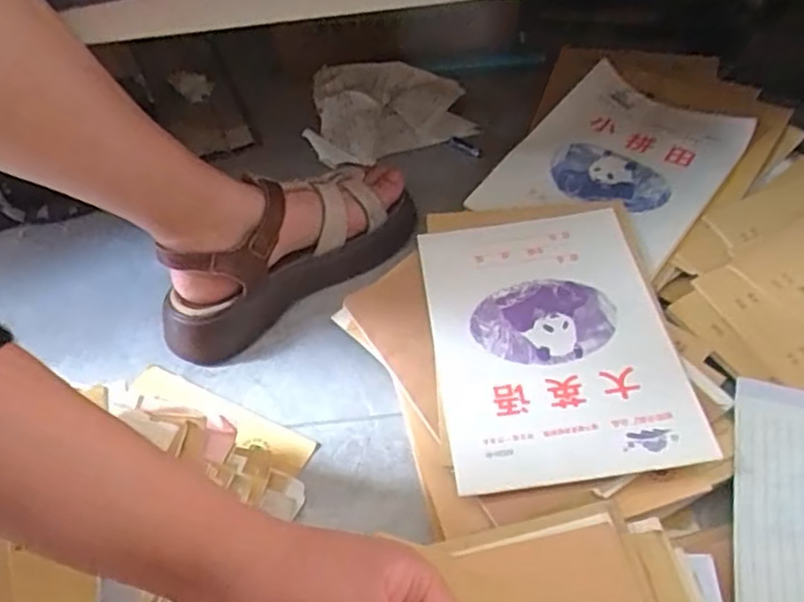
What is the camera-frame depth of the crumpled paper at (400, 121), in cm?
81.8
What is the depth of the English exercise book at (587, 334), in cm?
54.9
